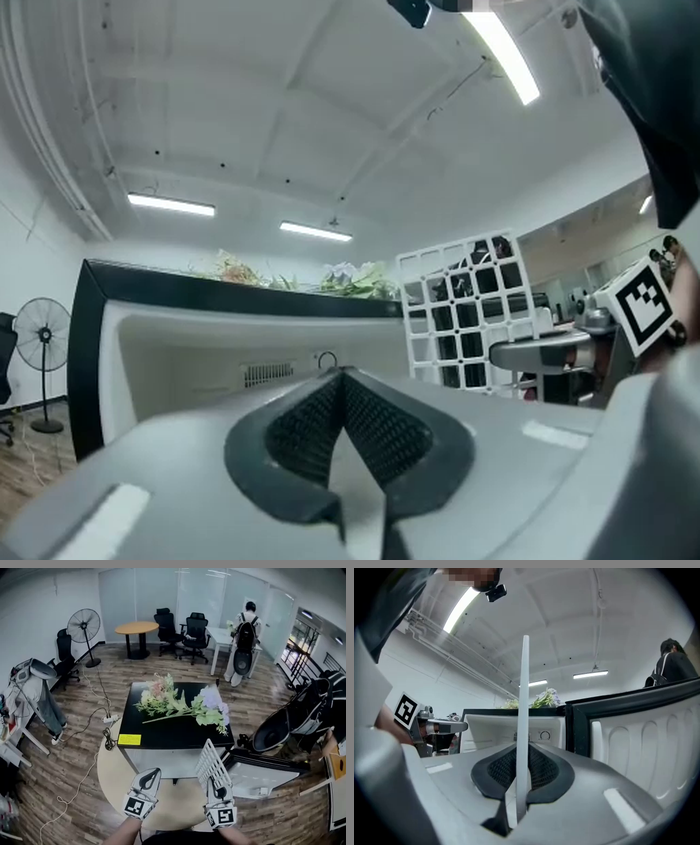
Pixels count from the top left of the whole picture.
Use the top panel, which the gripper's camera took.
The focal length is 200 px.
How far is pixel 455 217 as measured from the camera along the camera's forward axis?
4013 millimetres

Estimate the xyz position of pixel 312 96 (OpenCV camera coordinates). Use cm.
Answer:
(-47.5, -234.3, 204.5)

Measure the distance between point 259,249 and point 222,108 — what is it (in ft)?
9.35

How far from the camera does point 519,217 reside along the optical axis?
128.08 inches

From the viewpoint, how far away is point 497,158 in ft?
9.14

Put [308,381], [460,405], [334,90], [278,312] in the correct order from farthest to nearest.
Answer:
[334,90] > [278,312] > [308,381] > [460,405]

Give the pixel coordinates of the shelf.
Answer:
(466, 314)

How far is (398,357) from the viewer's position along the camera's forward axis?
1.206 feet

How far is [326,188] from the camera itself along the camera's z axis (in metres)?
3.74

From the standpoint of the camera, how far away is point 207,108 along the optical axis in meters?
1.87

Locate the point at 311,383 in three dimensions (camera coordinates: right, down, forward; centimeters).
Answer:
(-1.8, 4.9, 9.1)

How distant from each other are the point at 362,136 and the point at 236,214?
2961 mm

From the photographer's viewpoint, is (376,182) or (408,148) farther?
(376,182)

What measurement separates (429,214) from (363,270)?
14.935 ft

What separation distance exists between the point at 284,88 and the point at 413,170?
2507mm

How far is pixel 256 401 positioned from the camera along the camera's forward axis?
0.240 feet

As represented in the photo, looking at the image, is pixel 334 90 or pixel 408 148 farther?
pixel 408 148

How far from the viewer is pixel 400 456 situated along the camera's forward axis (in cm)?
6.8
